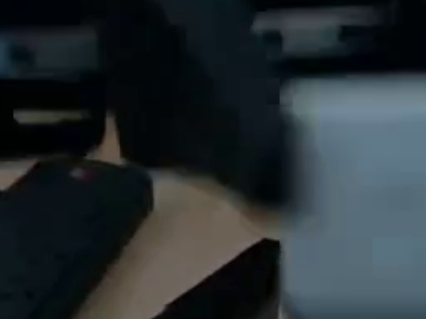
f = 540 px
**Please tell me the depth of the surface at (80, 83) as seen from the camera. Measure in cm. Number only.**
15.3

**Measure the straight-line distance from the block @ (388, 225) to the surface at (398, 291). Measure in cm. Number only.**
1.0

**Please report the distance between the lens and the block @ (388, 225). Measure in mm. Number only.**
76

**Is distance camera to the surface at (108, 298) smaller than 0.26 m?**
No

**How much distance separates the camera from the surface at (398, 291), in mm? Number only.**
75

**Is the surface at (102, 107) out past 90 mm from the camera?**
Yes

